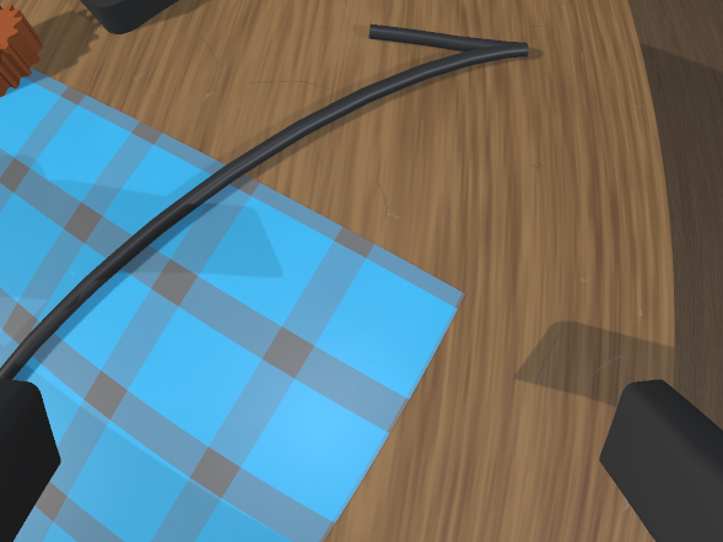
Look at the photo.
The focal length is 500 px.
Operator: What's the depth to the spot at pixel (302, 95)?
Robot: About 17.7 cm.
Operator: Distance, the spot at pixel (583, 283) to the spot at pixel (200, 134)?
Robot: About 14.6 cm.
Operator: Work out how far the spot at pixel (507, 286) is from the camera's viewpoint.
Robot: About 16.1 cm.
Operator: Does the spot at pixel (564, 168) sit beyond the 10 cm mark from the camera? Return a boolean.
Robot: True
